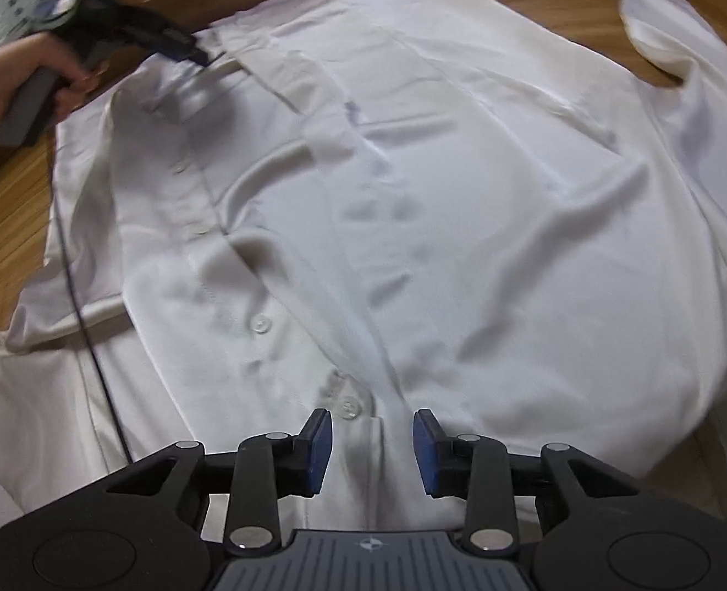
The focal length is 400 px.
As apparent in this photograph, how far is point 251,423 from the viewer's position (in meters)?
0.196

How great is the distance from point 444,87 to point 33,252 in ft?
1.328

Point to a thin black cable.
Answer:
[97,367]

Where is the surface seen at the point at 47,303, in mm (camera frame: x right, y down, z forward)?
(-244, 2, 250)

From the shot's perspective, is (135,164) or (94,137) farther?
(94,137)

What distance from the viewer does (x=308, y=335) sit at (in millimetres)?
213

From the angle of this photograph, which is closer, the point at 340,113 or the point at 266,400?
the point at 266,400

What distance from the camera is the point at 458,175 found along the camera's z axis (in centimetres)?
24.4

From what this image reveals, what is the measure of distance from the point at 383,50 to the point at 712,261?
309mm

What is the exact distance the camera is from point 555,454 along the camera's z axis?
0.262 feet

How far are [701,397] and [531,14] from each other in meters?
0.398

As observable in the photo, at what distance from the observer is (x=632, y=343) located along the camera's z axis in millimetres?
179

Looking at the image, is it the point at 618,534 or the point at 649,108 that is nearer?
the point at 618,534

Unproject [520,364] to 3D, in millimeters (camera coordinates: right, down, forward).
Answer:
(76, 33, 187)

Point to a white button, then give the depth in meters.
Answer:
[348, 407], 0.191 meters

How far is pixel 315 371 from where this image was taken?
0.203m

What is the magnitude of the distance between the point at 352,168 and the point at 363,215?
40 millimetres

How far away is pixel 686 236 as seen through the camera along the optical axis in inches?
7.57

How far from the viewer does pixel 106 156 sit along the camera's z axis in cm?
32.6
